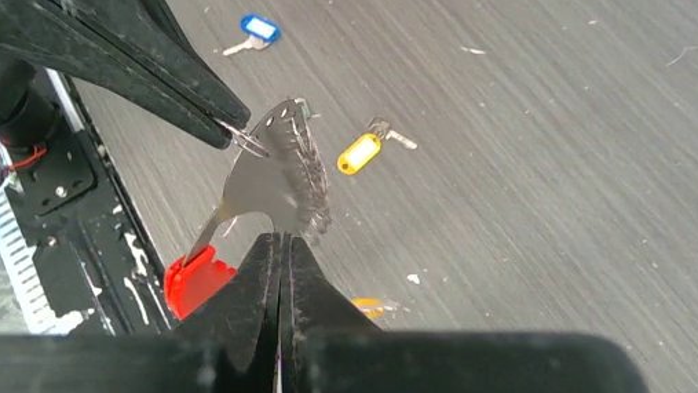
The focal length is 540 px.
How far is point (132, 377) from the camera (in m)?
0.033
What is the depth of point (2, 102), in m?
0.462
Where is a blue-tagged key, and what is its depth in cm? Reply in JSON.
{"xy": [260, 29], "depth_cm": 57.8}
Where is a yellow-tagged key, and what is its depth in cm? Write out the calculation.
Position in the image: (365, 148)
Edges: (341, 170), (377, 137)
Size in pixels = sqrt((377 - 341)^2 + (170 - 137)^2) = 49 px
Actual size ≈ 4.8 cm
Depth = focal length * actual size / size in pixels = 540 * 4.8 / 49 = 52.9 cm
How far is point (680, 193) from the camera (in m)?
0.476
